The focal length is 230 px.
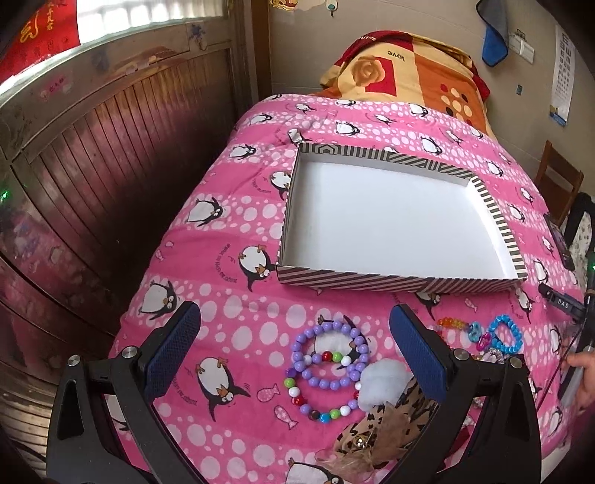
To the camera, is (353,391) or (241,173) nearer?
(353,391)

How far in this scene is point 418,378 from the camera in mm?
72

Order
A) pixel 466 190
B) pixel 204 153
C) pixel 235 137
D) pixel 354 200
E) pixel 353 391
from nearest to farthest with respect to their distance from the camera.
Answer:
pixel 353 391, pixel 354 200, pixel 466 190, pixel 235 137, pixel 204 153

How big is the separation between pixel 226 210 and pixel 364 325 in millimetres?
219

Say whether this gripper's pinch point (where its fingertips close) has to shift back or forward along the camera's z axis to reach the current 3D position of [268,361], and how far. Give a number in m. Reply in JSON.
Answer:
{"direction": "forward", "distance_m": 0.055}

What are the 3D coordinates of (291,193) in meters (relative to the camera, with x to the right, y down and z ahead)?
(-0.003, -0.062, 0.281)

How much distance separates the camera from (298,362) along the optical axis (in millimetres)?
177

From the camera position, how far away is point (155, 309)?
20.8 cm

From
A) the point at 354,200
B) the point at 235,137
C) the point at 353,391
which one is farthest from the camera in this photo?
the point at 235,137

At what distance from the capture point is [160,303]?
0.702 feet

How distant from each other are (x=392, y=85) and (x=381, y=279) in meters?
0.58

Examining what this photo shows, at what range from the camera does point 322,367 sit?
0.605ft

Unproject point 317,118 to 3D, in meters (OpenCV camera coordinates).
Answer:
(0.051, -0.275, 0.451)

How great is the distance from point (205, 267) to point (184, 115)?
1.272 ft

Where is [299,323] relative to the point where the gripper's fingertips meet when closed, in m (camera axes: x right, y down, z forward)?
(0.005, 0.039, 0.075)

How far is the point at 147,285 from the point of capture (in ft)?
0.76

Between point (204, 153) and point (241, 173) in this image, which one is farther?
point (204, 153)

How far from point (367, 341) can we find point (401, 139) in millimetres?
419

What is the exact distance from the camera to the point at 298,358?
7.09 inches

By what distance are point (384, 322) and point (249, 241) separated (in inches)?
6.85

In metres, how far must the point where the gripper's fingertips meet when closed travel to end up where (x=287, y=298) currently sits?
0.10

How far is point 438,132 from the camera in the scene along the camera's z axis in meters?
0.43

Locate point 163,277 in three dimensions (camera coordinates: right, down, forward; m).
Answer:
(-0.153, 0.039, 0.237)

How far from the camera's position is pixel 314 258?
251 mm

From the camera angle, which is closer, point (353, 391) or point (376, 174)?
point (353, 391)

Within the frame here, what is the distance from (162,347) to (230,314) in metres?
0.15

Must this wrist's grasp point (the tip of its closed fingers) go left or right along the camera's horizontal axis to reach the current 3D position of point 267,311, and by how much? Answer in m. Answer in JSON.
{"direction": "left", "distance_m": 0.026}
